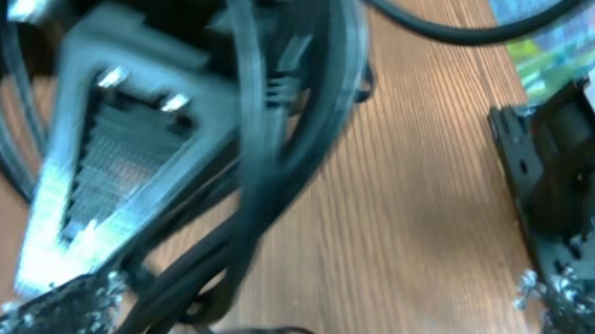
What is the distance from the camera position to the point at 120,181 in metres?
0.137

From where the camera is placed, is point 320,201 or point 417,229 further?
point 320,201

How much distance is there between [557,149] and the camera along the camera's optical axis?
1.103ft

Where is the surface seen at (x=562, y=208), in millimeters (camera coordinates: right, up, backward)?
(219, -34, -366)

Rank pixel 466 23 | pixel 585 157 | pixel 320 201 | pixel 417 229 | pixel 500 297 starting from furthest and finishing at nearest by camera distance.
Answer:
pixel 466 23, pixel 320 201, pixel 417 229, pixel 500 297, pixel 585 157

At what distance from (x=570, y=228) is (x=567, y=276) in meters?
0.045

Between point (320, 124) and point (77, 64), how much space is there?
0.078 metres

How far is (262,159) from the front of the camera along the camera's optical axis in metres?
0.113

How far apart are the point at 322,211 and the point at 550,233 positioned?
0.722 ft

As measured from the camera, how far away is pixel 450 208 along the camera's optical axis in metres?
0.475

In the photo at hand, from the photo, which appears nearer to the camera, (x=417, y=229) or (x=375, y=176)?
(x=417, y=229)

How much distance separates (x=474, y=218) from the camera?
466mm

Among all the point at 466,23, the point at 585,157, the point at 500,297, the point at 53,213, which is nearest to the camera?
the point at 53,213

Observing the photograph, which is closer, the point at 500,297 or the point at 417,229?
the point at 500,297

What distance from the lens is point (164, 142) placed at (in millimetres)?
142

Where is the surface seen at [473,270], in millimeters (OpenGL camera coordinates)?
(168, -99, -434)

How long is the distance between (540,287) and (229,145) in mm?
382

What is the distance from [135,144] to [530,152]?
45.0 centimetres

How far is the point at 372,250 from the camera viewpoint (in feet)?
1.494

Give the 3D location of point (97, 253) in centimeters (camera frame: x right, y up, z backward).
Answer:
(-5.3, -2.3, -12.9)

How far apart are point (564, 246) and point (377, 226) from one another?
173 mm

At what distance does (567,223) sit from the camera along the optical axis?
383 mm

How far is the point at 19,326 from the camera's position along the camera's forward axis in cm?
7.5
